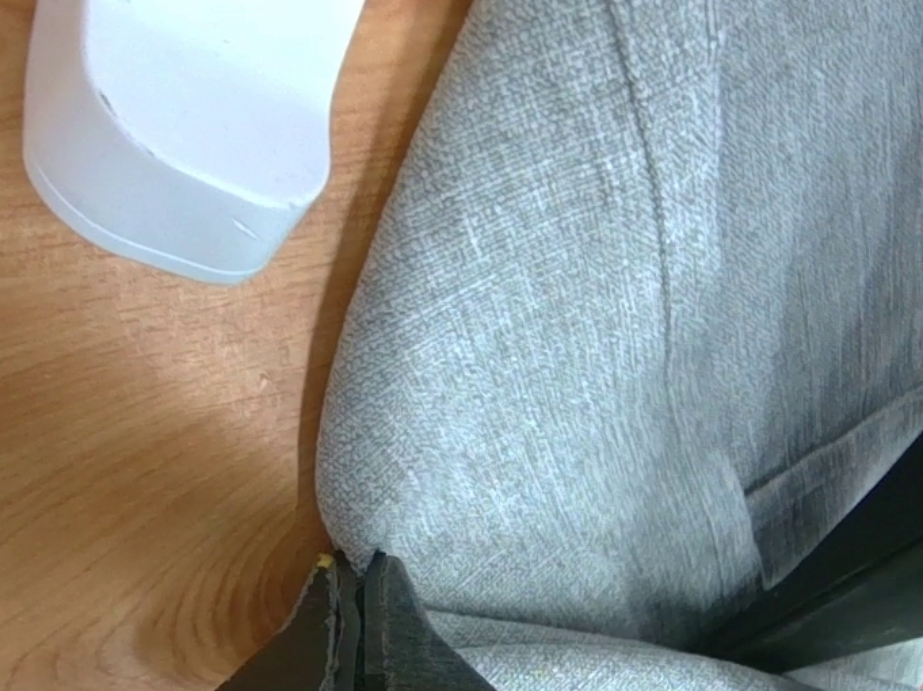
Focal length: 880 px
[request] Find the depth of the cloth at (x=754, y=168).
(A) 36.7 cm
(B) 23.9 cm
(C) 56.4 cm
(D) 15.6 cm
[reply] D
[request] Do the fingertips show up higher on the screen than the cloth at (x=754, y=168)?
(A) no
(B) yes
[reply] A
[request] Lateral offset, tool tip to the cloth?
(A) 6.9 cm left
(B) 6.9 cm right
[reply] B
